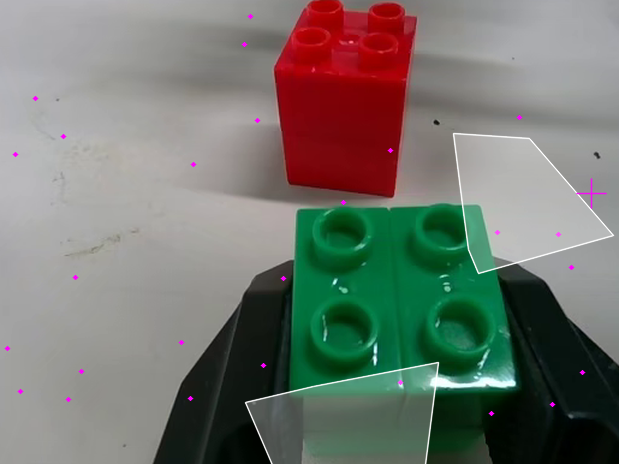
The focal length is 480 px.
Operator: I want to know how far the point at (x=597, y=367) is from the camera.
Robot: about 60 millimeters
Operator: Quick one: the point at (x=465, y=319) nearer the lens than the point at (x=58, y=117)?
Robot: yep
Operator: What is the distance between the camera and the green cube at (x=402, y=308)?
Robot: about 70 millimeters
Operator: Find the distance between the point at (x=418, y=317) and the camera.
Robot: about 69 millimeters
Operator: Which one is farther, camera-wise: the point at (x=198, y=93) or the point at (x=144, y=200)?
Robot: the point at (x=198, y=93)
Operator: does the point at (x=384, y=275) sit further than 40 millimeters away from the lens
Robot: yep
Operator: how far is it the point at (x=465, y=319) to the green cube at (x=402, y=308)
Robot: about 9 millimeters
